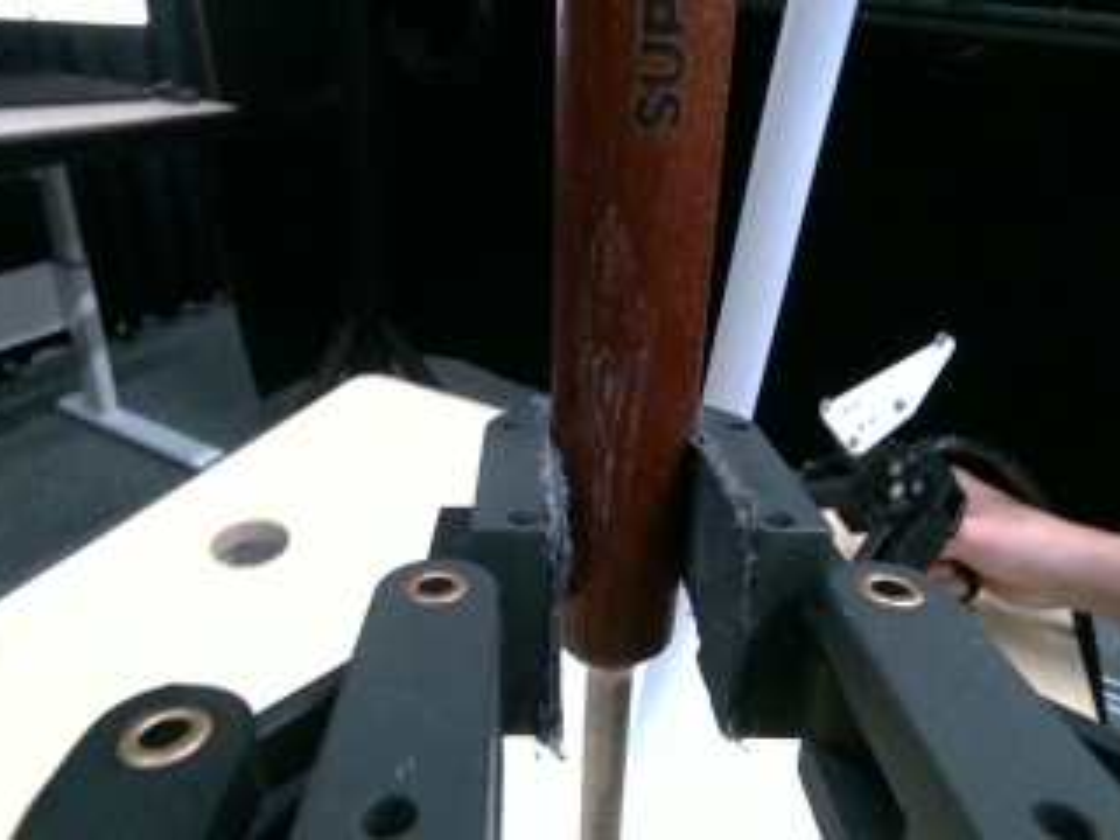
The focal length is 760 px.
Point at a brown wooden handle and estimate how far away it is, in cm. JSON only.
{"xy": [645, 47], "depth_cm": 7.7}
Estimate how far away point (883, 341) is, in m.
1.326
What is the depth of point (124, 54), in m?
1.995
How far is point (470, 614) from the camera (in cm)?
6.7
